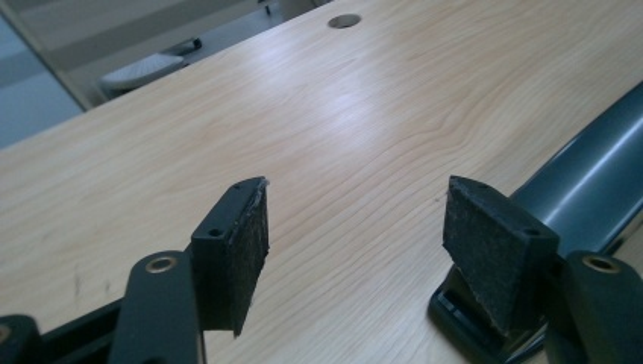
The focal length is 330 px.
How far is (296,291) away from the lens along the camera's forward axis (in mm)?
209

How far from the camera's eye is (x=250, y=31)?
6.693 feet

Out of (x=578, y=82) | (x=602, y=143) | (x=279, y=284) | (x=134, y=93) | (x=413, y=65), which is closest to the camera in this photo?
(x=602, y=143)

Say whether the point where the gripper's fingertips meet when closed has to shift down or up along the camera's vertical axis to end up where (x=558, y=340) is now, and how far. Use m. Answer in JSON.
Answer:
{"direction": "down", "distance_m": 0.023}

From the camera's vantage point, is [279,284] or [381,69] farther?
[381,69]

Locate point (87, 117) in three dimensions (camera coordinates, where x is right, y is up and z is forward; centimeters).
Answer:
(-30.2, 8.3, 42.0)

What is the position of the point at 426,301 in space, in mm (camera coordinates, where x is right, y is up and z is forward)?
(61, -69, 190)

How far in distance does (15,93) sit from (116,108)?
978 mm

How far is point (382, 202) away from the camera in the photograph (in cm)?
24.4

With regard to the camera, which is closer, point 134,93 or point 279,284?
point 279,284

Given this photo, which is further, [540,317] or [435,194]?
[435,194]

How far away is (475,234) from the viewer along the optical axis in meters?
0.08

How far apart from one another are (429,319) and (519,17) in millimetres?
391

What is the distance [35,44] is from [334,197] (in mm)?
1306

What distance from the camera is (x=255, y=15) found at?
2205mm

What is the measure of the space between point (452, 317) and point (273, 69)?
13.82 inches

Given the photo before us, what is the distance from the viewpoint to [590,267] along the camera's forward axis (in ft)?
0.20

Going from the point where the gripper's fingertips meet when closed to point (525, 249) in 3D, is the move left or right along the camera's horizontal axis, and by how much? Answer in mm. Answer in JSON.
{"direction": "right", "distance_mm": 32}

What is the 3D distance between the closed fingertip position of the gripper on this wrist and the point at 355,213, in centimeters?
13.0

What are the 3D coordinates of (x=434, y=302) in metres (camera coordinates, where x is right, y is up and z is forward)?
(0.060, -0.064, 0.175)

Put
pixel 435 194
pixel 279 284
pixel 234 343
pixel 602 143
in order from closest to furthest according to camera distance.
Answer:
pixel 602 143, pixel 234 343, pixel 279 284, pixel 435 194

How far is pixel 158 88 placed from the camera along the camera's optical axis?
0.44m

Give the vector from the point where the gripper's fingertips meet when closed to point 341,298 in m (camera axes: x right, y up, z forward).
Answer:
(0.002, -0.064, 0.087)

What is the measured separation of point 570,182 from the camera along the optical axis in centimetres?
14.9

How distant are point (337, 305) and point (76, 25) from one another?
1361mm

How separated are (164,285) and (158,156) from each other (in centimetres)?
30.8

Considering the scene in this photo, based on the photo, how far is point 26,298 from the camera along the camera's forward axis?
24.3 cm
